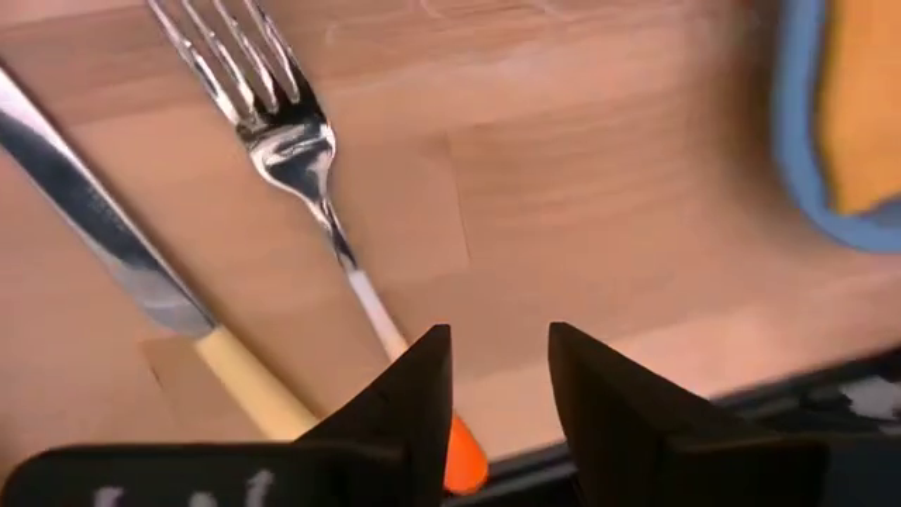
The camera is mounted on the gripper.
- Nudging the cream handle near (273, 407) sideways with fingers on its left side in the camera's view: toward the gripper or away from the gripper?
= toward the gripper
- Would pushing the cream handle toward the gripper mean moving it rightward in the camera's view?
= yes
